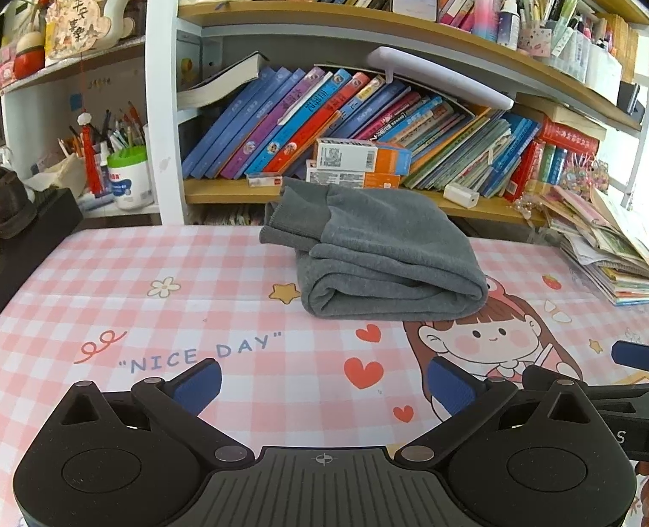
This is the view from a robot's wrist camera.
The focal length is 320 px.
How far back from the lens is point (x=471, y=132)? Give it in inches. Roughly 19.1in.
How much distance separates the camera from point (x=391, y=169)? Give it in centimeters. I'd say 46.1cm.
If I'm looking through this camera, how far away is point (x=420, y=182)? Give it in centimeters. Point (x=420, y=182) sits about 53.1cm away.
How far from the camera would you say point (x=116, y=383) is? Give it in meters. Approximately 0.213m.
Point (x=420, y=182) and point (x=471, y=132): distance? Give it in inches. 5.3in or so.
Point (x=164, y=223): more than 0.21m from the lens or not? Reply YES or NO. YES
